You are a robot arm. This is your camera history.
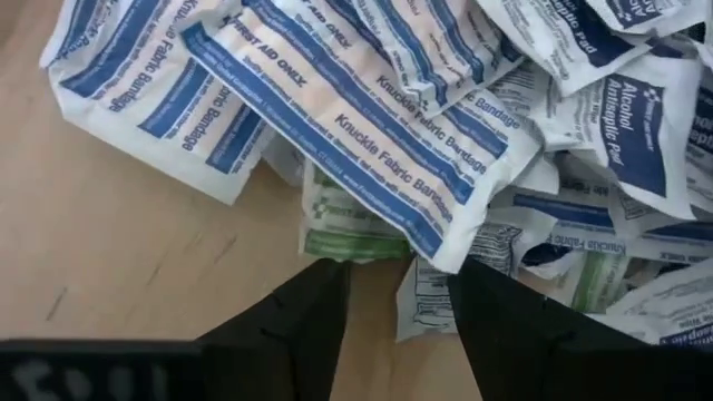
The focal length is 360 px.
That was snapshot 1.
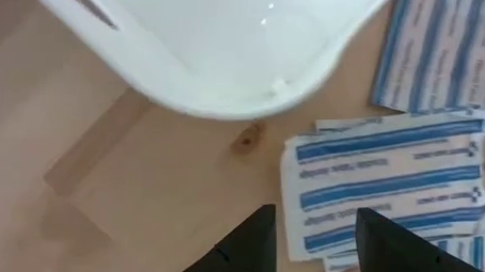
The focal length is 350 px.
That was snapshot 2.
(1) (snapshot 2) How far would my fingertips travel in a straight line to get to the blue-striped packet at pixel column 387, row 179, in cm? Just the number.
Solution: 5.0
